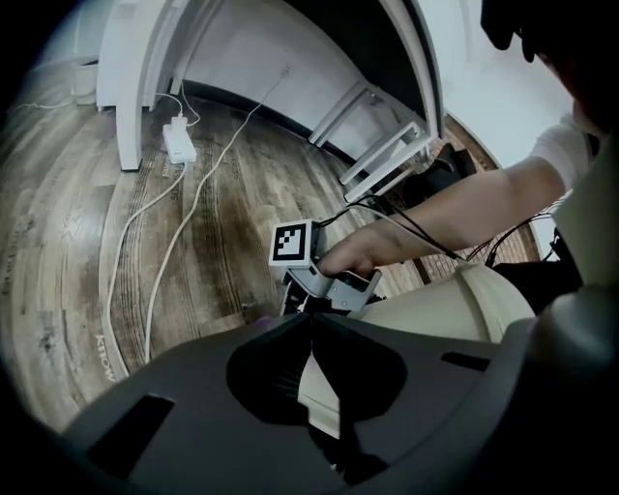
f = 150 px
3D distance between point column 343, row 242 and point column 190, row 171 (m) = 0.49
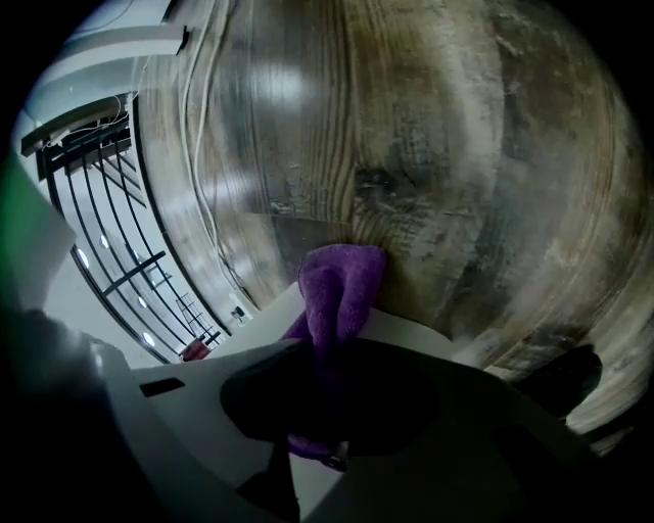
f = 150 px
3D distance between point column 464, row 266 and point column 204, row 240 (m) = 0.56
